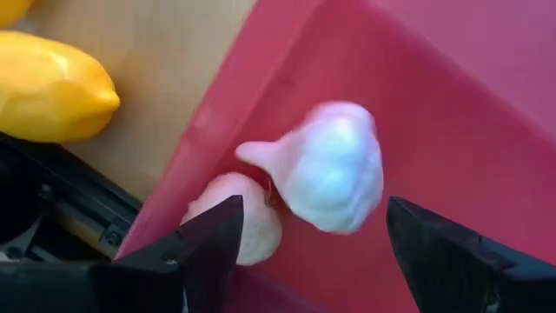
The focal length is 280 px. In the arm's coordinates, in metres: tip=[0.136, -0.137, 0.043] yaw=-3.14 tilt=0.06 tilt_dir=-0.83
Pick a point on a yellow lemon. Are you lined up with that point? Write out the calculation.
Yellow lemon: pixel (58, 96)
Where the gripper would land: (306, 205)
Gap right in the image: about -0.110 m
Gap up in the image: about 0.041 m
Image right, in the arm's axes = (cos(yaw), sin(yaw)) = (cos(-3.14), sin(-3.14)) = (-1.000, -0.002)
Image up, in the arm's axes = (-sin(yaw), cos(yaw)) = (0.002, -1.000)
Move = gap right * image right + gap up * image up = -0.110 * (-1.000, -0.002) + 0.041 * (0.002, -1.000) = (0.110, -0.041) m
Target = tip + move = (0.136, -0.137) + (0.110, -0.041) = (0.246, -0.178) m
Distance to move = sqrt(0.110^2 + (-0.041)^2) = 0.117 m
Lined up (within 0.02 m)? 0.117 >= 0.02, so no
